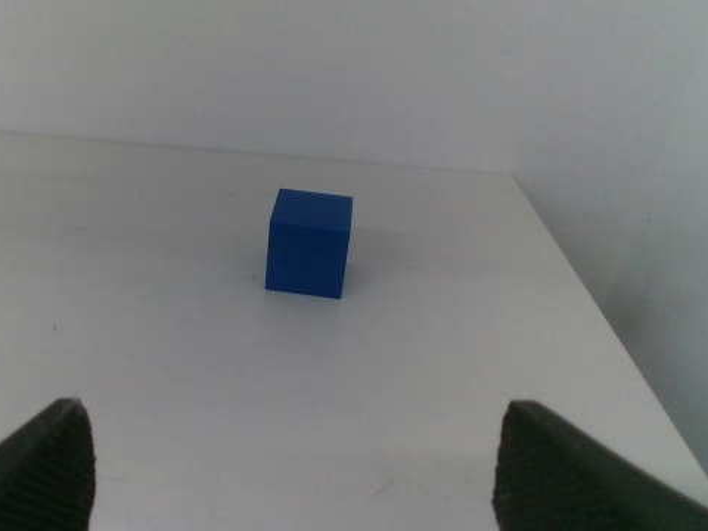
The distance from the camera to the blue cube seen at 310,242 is 16.6 inches.
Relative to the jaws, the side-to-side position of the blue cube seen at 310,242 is 0.8 inches right.
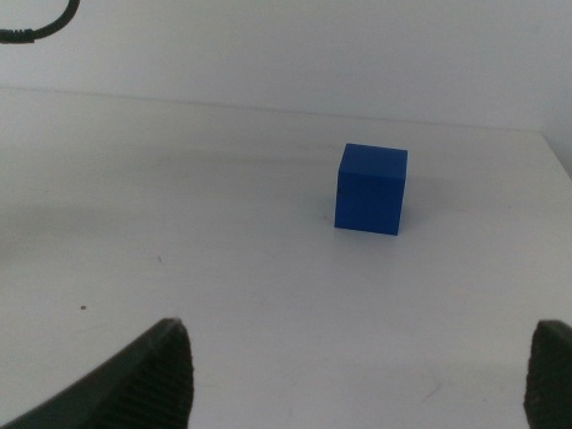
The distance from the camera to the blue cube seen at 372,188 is 16.6 inches.
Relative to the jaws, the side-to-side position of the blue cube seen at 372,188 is 0.8 inches right.
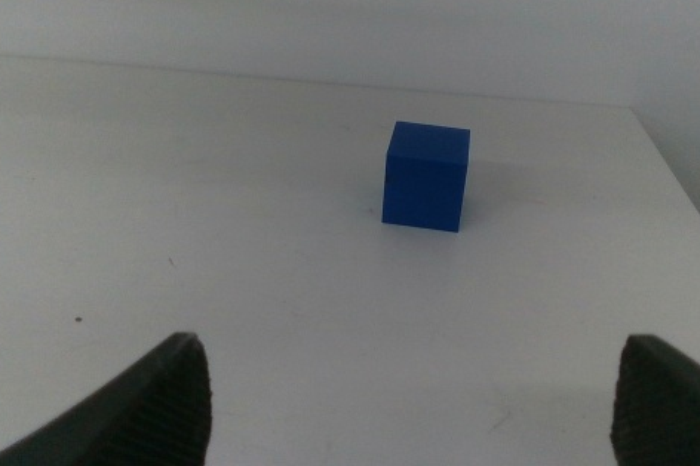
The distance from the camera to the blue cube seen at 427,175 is 16.6 inches.
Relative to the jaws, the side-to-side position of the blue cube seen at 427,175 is 0.8 inches right.
